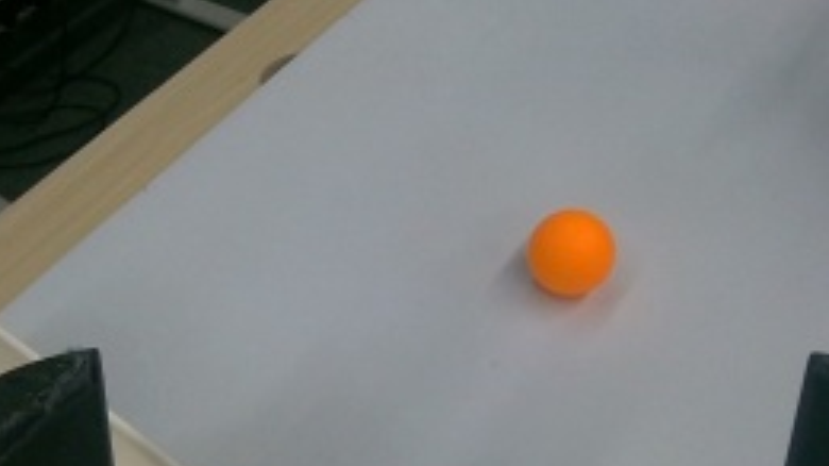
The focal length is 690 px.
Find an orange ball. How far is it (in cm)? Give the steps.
Location: (572, 247)
Endpoints: (539, 284), (600, 223)
Apparent span = √((600 - 539)² + (284 - 223)²) = 86 px
Physical span ≈ 3.9 cm
Depth = focal length × physical span / apparent span = 690 × 3.9 / 86 = 31.3 cm
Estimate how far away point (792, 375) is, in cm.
30.5
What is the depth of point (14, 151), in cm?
158.7
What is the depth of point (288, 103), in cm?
46.4
